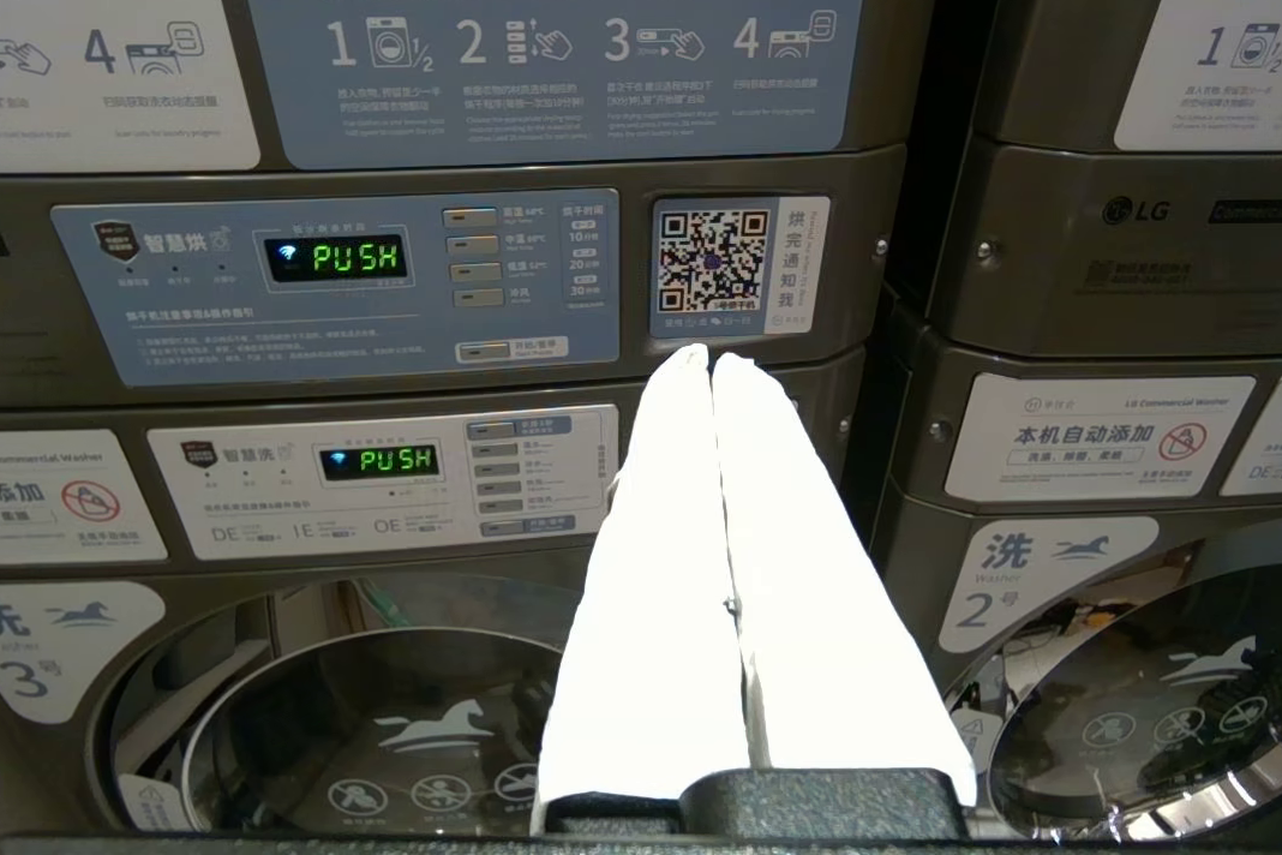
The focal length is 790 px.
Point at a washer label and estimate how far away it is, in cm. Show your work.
Pixel: (1066, 438)
Edges: (960, 438), (1225, 440)
Size in the image = √((1225 − 960)² + (440 − 438)²) = 265 px
Physical size ≈ 19.2 cm
Depth = focal length × physical size / size in the image = 790 × 19.2 / 265 = 57.2 cm
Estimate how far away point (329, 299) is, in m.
0.424
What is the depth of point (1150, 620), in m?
0.691
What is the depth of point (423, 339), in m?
0.443
